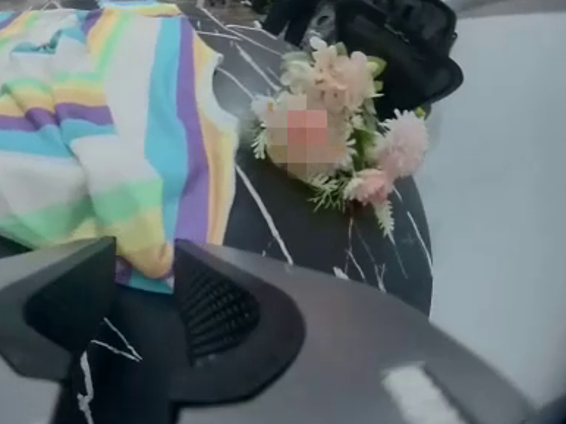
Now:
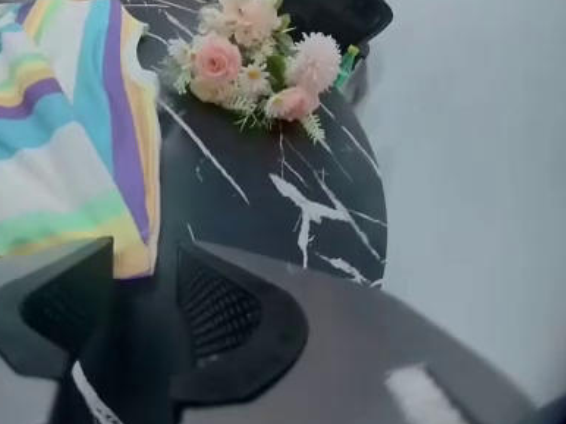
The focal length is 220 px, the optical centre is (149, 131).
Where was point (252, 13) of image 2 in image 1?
[348, 77]
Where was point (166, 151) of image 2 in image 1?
[233, 225]
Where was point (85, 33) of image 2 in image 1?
[154, 57]
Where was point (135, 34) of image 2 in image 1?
[209, 65]
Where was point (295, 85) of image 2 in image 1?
[377, 166]
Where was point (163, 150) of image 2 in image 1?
[230, 223]
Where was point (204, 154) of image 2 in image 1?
[272, 235]
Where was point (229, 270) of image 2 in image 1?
on the gripper
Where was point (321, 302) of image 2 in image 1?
on the gripper
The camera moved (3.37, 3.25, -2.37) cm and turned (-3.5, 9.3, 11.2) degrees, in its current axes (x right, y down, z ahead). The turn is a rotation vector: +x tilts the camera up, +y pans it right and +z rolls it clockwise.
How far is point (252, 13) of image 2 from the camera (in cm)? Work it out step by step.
Same point in image 1: (348, 77)
Lens distortion: too large to triangulate
Depth ≈ 20.6 cm
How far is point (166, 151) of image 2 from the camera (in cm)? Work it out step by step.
Same point in image 1: (233, 225)
Lens distortion: too large to triangulate
Depth ≈ 18.8 cm
